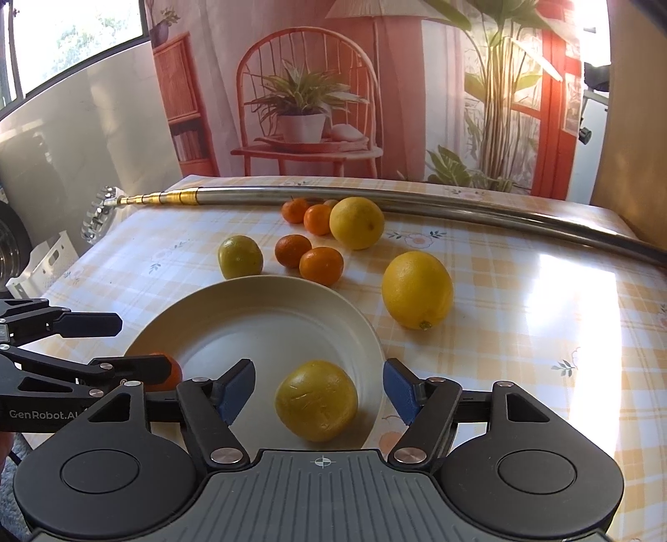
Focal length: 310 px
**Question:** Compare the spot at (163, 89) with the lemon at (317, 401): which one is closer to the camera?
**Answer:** lemon at (317, 401)

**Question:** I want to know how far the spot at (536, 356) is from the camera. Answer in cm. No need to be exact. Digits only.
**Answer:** 19

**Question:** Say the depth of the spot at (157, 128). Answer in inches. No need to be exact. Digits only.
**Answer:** 40

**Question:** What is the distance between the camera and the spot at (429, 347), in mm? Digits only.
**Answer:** 220

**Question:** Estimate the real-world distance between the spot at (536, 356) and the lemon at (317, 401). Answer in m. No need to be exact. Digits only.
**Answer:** 0.17

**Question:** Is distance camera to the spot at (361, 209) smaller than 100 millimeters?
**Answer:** No.

